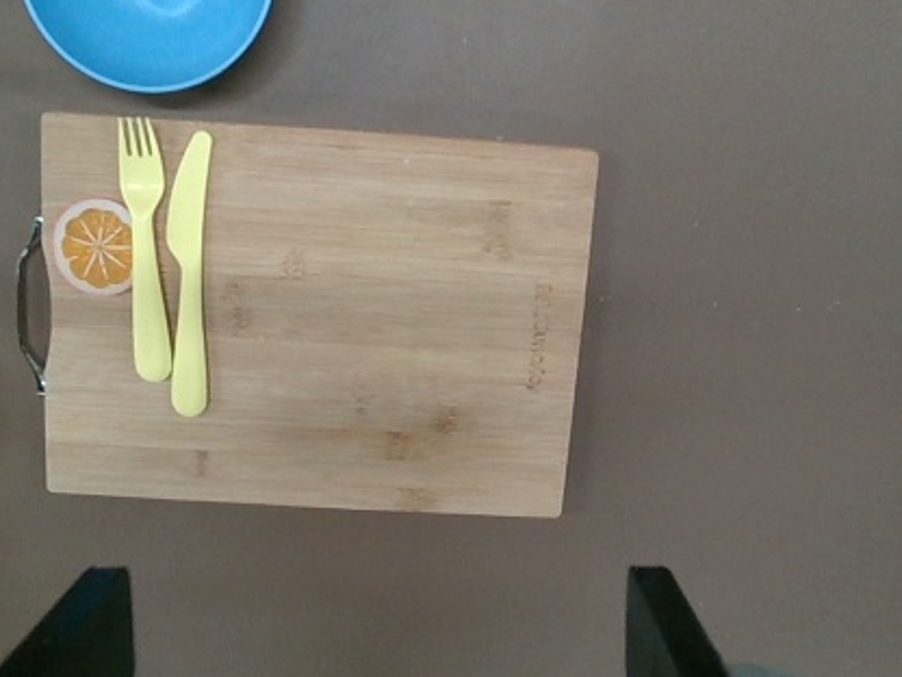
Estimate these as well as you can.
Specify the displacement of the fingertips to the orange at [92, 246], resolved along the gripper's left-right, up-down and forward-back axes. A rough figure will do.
0.19 m left, 0.05 m up, 0.34 m forward
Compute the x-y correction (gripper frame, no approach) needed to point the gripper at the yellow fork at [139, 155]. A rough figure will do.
0.16 m left, 0.10 m up
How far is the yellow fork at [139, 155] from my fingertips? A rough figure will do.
0.38 m
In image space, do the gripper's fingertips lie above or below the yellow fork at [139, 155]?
below
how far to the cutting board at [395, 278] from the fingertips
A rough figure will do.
0.35 m
